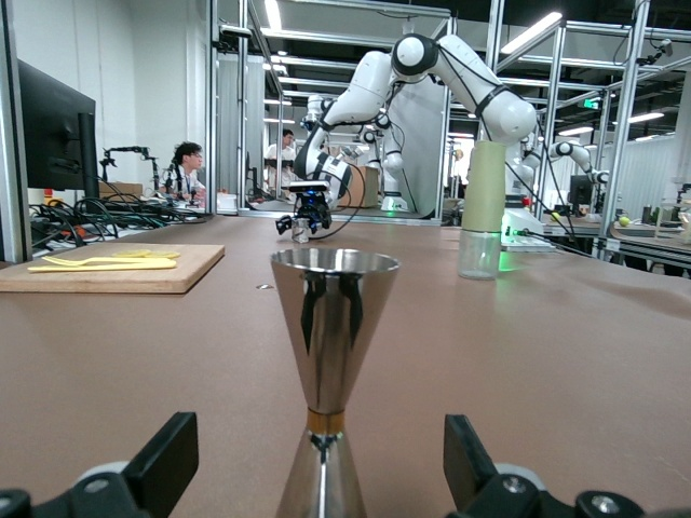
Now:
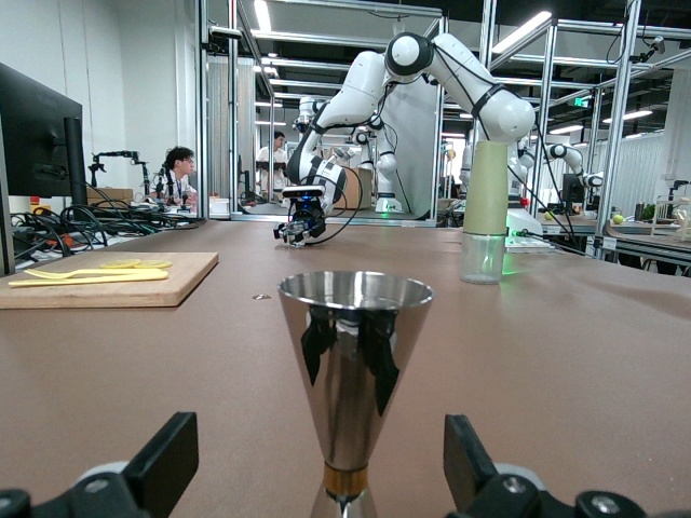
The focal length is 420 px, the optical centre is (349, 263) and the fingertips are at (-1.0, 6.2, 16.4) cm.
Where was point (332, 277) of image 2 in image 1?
[316, 253]
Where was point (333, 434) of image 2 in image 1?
[318, 381]
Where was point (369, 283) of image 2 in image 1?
[348, 257]
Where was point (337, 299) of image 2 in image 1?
[322, 270]
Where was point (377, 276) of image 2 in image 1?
[354, 253]
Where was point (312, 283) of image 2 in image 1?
[299, 256]
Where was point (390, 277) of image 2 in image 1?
[366, 254]
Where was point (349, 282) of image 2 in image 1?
[331, 256]
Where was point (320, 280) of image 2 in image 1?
[306, 254]
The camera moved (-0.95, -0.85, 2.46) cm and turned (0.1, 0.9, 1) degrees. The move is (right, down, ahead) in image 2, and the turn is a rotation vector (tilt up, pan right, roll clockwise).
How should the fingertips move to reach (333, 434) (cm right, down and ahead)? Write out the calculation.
In image 1: (318, 381)
Lens distortion: small
Corrected for the turn = (318, 381) rotated by (-0.1, -0.9, -1) degrees = (313, 383)
Parallax in y = 383 - 434 = -51 px
Pixels from centre = 383 - 263 = 120 px
Depth = (focal length * move down - pixels from centre * move ahead) / parallax = (420 * (-0.85) - 120 * 2.46) / (-51) = (-357 - 295.2) / (-51) = -652.2 / (-51) = 12.8 cm
Right of the camera = (x - centre x) * depth / focal length = (333 - 349) * 12.8 / 420 = -0.5 cm
Down from the camera = (y - centre y) * depth / focal length = (434 - 263) * 12.8 / 420 = 5.2 cm
From the fingertips = (right, down, depth) - fingertips = (-0.5, 5.2, 12.8) - (-1.0, 6.2, 16.4) = (0.5, -1.0, -3.6) cm
Between the fingers? maybe
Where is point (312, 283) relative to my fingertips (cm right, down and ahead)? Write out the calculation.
In image 1: (299, 256)
Lens distortion: small
Corrected for the turn = (299, 256) rotated by (-0.1, -0.9, -1) degrees = (292, 258)
Parallax in y = 258 - 283 = -25 px
Pixels from centre = 258 - 263 = -5 px
Depth = (focal length * move down - pixels from centre * move ahead) / parallax = (420 * (-0.85) - (-5) * 2.46) / (-25) = (-357 - (-12.3)) / (-25) = -344.7 / (-25) = 13.8 cm
Right of the camera = (x - centre x) * depth / focal length = (312 - 349) * 13.8 / 420 = -1.2 cm
Down from the camera = (y - centre y) * depth / focal length = (283 - 263) * 13.8 / 420 = 0.7 cm
From the fingertips = (right, down, depth) - fingertips = (-1.2, 0.7, 13.8) - (-1.0, 6.2, 16.4) = (-0.2, -5.5, -2.6) cm
Between the fingers? no
